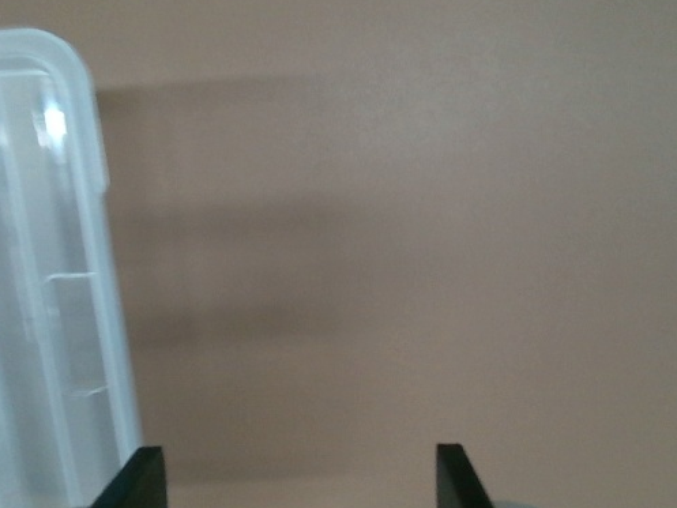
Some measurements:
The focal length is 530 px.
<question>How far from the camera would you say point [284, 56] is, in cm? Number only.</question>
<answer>49</answer>
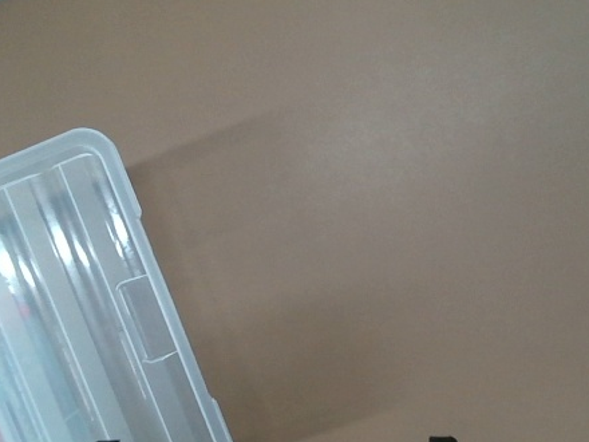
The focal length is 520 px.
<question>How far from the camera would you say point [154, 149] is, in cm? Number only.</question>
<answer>68</answer>
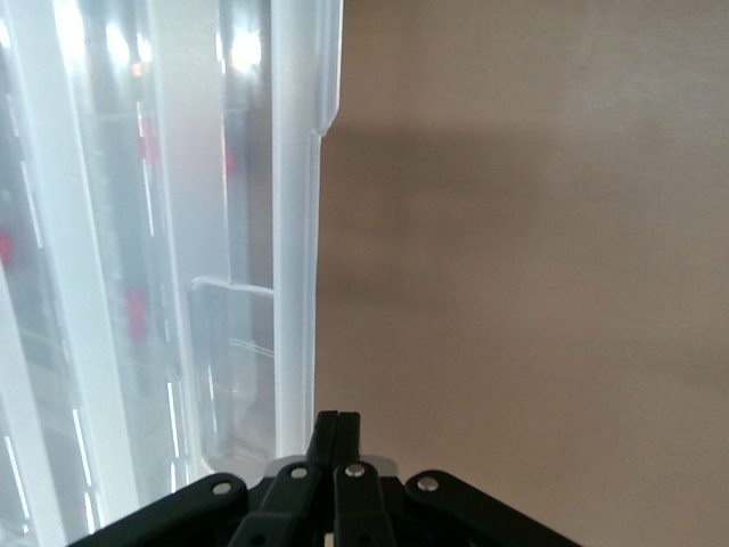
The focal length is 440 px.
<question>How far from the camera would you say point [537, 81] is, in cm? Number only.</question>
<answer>25</answer>
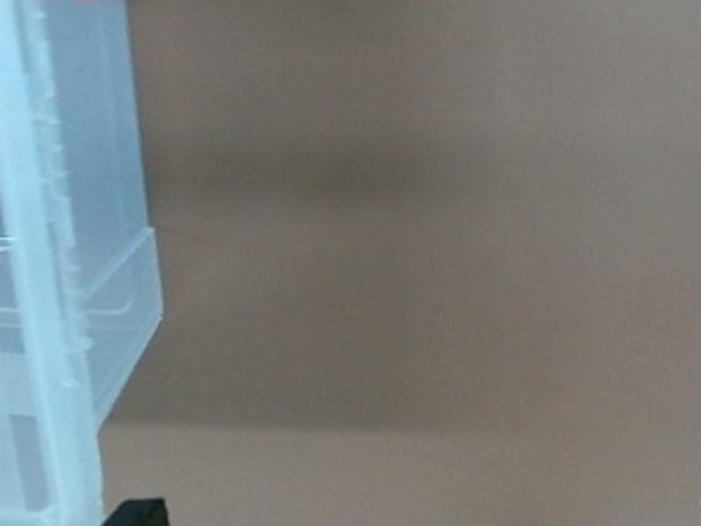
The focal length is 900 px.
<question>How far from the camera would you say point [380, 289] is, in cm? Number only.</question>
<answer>56</answer>
